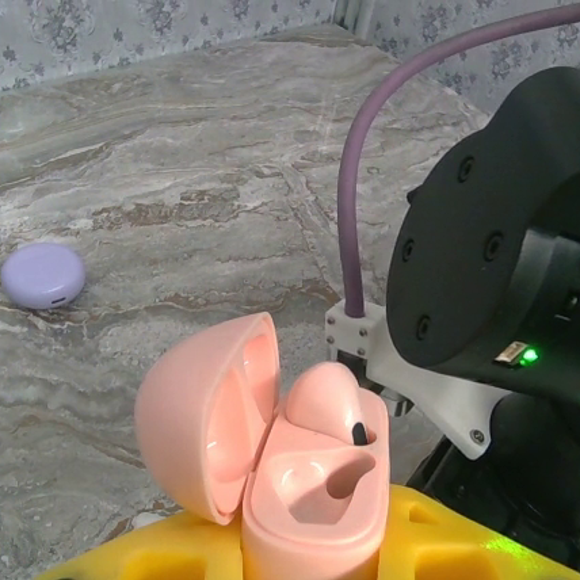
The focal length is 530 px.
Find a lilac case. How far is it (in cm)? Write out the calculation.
Pixel: (44, 275)
Edges: (2, 276), (84, 276)
Span in pixels = 84 - 2 = 82 px
Real span ≈ 4.8 cm
Depth = focal length × real span / span in pixels = 530 × 4.8 / 82 = 31.0 cm
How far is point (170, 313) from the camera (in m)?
0.351
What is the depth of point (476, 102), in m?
0.646
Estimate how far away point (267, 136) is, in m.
0.513
